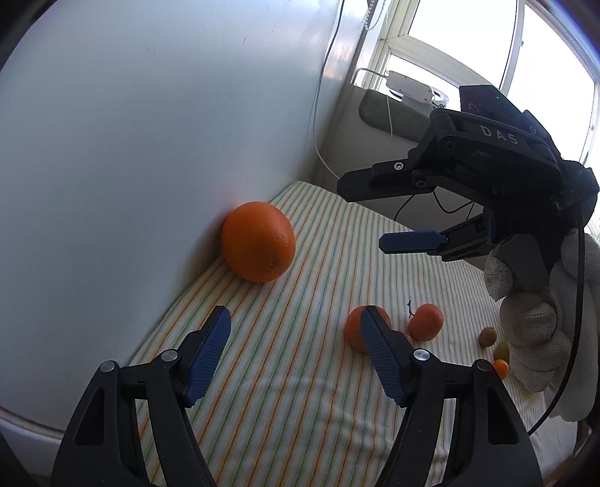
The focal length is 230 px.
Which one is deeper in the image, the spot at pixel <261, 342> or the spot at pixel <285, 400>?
spot at pixel <261, 342>

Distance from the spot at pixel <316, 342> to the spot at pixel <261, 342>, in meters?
0.042

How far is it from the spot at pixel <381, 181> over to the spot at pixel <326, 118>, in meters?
0.358

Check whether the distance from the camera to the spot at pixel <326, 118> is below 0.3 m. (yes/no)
No

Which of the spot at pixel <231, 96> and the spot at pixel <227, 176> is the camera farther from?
spot at pixel <227, 176>

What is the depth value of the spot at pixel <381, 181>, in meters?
0.112

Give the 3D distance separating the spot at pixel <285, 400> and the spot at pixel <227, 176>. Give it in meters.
0.167

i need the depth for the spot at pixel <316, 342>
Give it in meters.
0.166

